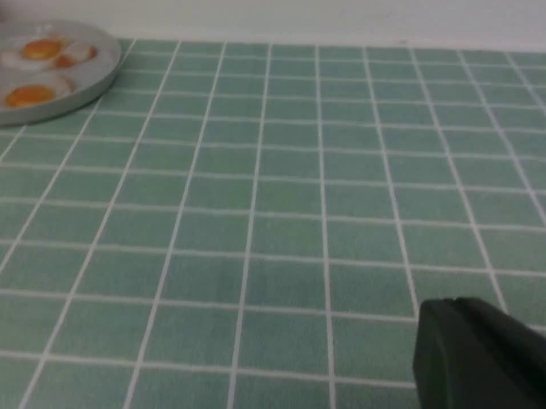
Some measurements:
Depth to pixel (278, 377), please.
About 25.6 cm.
How far would I have to move to get from pixel (507, 173) to pixel (521, 214) in a straight line?
Looks like 4.7 cm.
distance camera pixel (50, 68)
That's 49.3 cm.
When you look at this photo, can you tell me which of the two, pixel (460, 89) or pixel (26, 217), is positioned farther away from the camera that took it?
Farther: pixel (460, 89)
